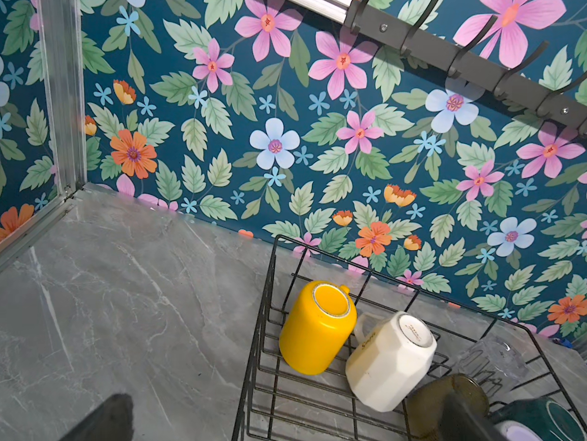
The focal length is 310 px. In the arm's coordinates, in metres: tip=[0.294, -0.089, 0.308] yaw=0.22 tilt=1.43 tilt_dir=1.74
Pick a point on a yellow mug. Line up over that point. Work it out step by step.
Yellow mug: pixel (321, 320)
Where the gripper would land: below the image
Error right in the image ≈ 0.109 m
Error up in the image ≈ 0.201 m
Image right, in the arm's axes = (cos(yaw), sin(yaw)) = (cos(0.22), sin(0.22)) = (0.976, 0.218)
Image up, in the arm's axes = (-sin(yaw), cos(yaw)) = (-0.218, 0.976)
Move = error right × image right + error up × image up = 0.109 × (0.976, 0.218) + 0.201 × (-0.218, 0.976) = (0.063, 0.220) m
Target = tip + move = (0.294, -0.089) + (0.063, 0.220) = (0.357, 0.131) m
Distance to move = √(0.063² + 0.220²) = 0.229 m
Already lined up (within 0.02 m)? 0.229 ≥ 0.02, so no
